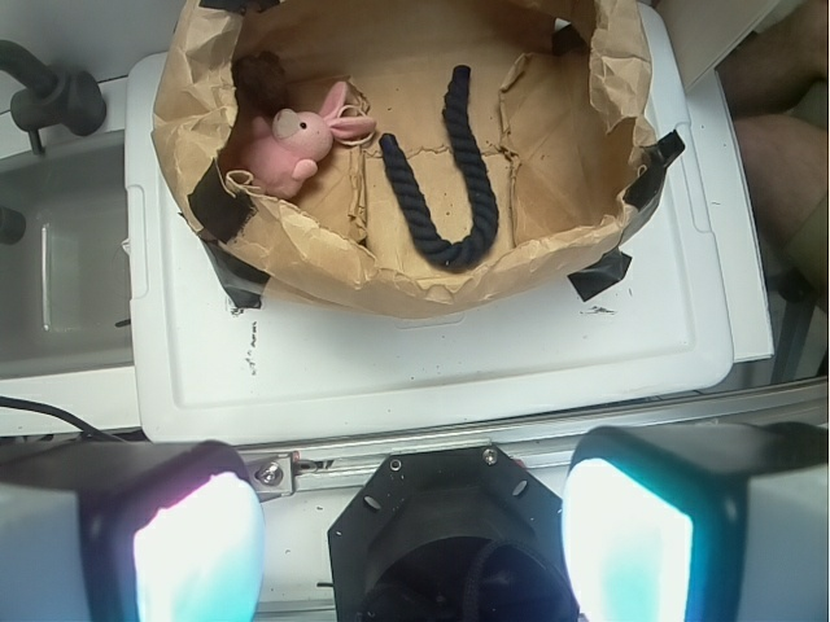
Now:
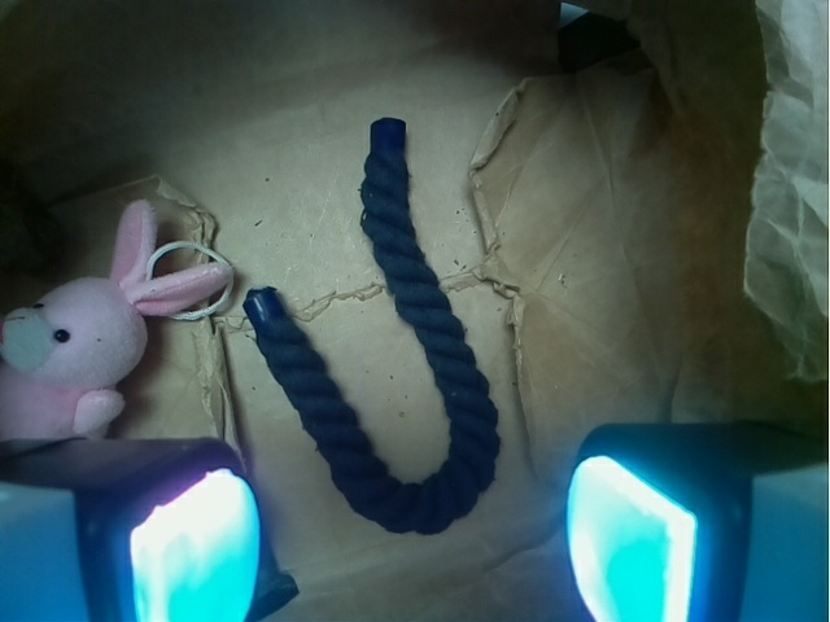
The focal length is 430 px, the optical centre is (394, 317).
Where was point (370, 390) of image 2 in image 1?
[433, 198]
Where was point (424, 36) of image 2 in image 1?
[485, 31]
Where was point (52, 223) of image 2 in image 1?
[288, 90]
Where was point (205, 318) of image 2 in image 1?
[358, 145]
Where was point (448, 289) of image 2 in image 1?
[481, 153]
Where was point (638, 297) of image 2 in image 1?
[583, 171]
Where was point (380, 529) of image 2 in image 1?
[428, 266]
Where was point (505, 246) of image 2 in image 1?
[513, 133]
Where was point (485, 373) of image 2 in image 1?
[495, 192]
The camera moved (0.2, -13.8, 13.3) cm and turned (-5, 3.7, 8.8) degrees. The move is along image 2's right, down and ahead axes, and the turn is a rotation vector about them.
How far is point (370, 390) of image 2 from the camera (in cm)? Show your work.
Same point in image 1: (433, 198)
Lens distortion: small
With the camera's turn undone = (433, 198) rotated by (5, -3.7, -8.8) degrees = (384, 154)
Disparity in y = 154 − 390 = -236 px
Pixels from centre = 154 − 317 = -163 px
Depth = (focal length × move down − pixels from centre × move ahead) / disparity = (430 × (-13.8) − (-163) × 13.3) / (-236) = (-5934 − (-2167.9)) / (-236) = -3766.1 / (-236) = 16.0 cm
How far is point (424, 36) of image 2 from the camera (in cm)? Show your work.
Same point in image 1: (485, 31)
Lens distortion: too large to triangulate
Depth ≈ 14.7 cm
